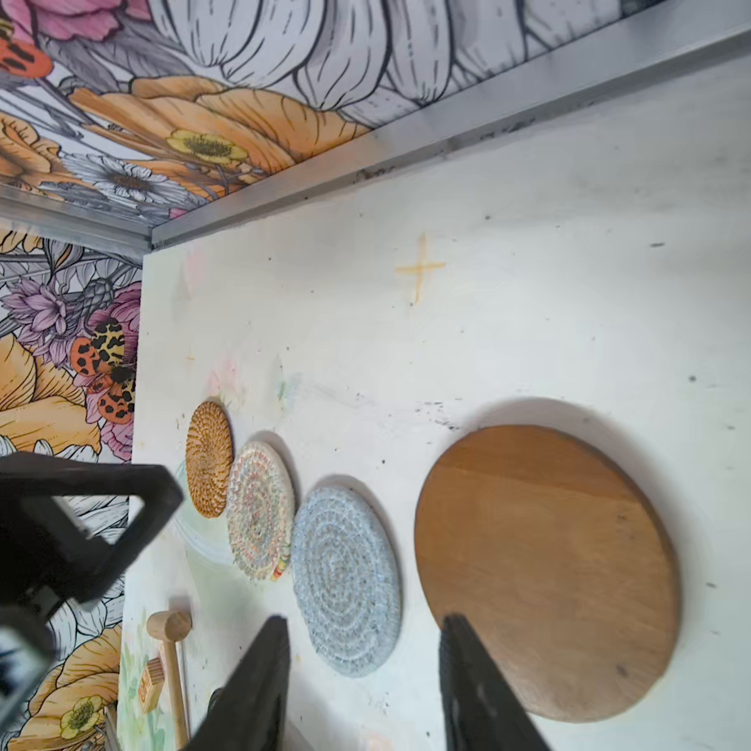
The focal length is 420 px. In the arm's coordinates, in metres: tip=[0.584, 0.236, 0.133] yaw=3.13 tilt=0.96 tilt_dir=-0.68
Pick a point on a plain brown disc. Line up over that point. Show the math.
Plain brown disc: pixel (544, 549)
Where the gripper would land: (558, 545)
Gap right in the image ~ -0.006 m
Gap up in the image ~ -0.003 m
Image right, in the arm's axes = (cos(yaw), sin(yaw)) = (cos(3.13), sin(3.13)) = (-1.000, 0.012)
Image up, in the arm's axes = (-sin(yaw), cos(yaw)) = (-0.012, -1.000)
Move = gap right * image right + gap up * image up = -0.006 * (-1.000, 0.012) + (-0.003) * (-0.012, -1.000) = (0.006, 0.003) m
New position = tip + move = (0.584, 0.236) + (0.006, 0.003) = (0.590, 0.239) m
Length of the move = sqrt(0.006**2 + 0.003**2) = 0.007 m
Lined up to begin with (within 0.02 m)? 0.007 < 0.02, so yes
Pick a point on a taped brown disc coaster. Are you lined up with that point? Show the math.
Taped brown disc coaster: pixel (209, 436)
Where the gripper would land: (558, 545)
Gap right in the image ~ -0.334 m
Gap up in the image ~ 0.035 m
Image right, in the arm's axes = (cos(yaw), sin(yaw)) = (cos(3.13), sin(3.13)) = (-1.000, 0.012)
Image up, in the arm's axes = (-sin(yaw), cos(yaw)) = (-0.012, -1.000)
Move = gap right * image right + gap up * image up = -0.334 * (-1.000, 0.012) + 0.035 * (-0.012, -1.000) = (0.334, -0.039) m
New position = tip + move = (0.584, 0.236) + (0.334, -0.039) = (0.918, 0.197) m
Length of the move = sqrt(0.334**2 + (-0.039)**2) = 0.336 m
Lined up (within 0.02 m)? 0.336 >= 0.02, so no
